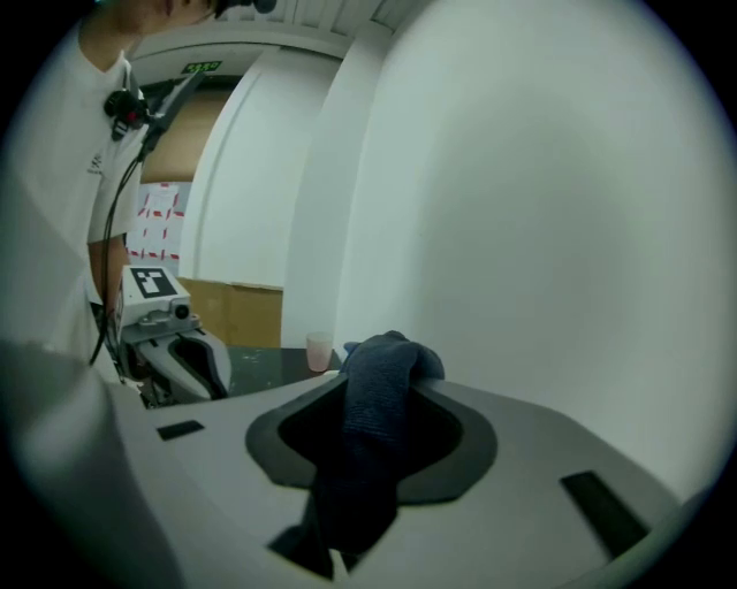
Input: Taking 0.34 m as the threshold, is the point at (464, 335) beyond it from the camera? Return JSON.
Output: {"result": false}
Input: When you look at this picture and think about how far things are from the camera, which would you say is nearer, the point at (461, 142) or the bunched dark blue cloth at pixel (379, 379)? Return JSON.
Output: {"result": "bunched dark blue cloth at pixel (379, 379)"}
Input: Figure out the depth difference between the point at (379, 241) and the closer point at (403, 281)
I need it in meters. Return JSON.
Output: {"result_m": 0.097}
Input: distance from camera to the point at (457, 183)? I need it in meters. Return JSON.
Output: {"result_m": 0.192}
Input: What's the depth of the point at (334, 259) in this frame? I need it in meters. Return JSON.
Output: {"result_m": 0.624}
